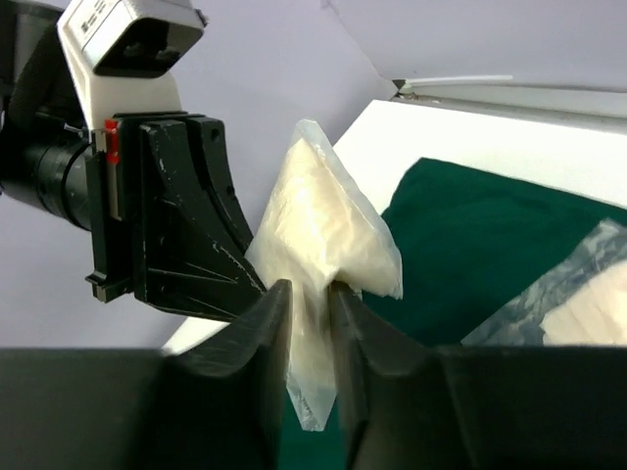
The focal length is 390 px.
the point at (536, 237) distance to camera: 22.9 cm.
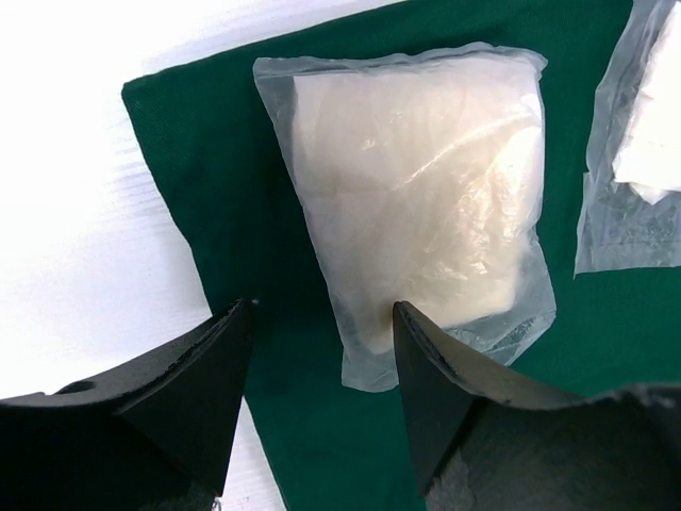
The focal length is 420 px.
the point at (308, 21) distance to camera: 13.7 cm.
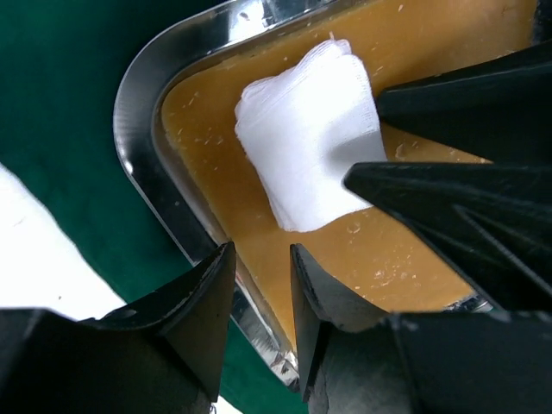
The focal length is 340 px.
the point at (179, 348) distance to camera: 6.3 cm.
